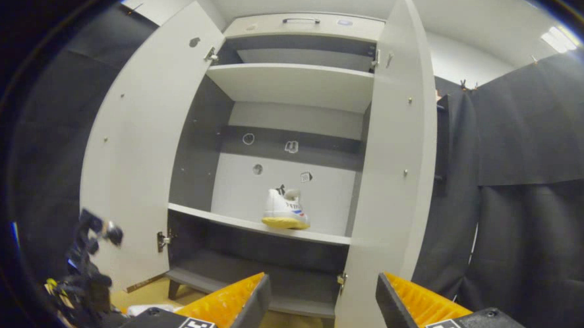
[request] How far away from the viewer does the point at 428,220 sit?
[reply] From where the picture was taken, the point at 428,220 is about 872 mm away.
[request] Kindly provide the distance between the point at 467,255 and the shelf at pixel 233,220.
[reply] The distance from the point at 467,255 to the shelf at pixel 233,220 is 1192 mm.
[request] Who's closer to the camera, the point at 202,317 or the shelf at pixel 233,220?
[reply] Measured from the camera, the closer of the point at 202,317 and the shelf at pixel 233,220 is the point at 202,317.
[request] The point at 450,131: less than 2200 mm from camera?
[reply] Yes.
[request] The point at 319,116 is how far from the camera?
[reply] The range from the camera to the point at 319,116 is 764 mm.
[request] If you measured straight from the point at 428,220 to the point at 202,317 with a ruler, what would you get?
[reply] The Euclidean distance from the point at 428,220 to the point at 202,317 measures 1113 mm.
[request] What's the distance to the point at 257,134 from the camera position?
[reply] The distance between the camera and the point at 257,134 comes out to 784 mm.
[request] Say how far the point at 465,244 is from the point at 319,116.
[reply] Measured point to point, the point at 465,244 and the point at 319,116 are 1063 mm apart.
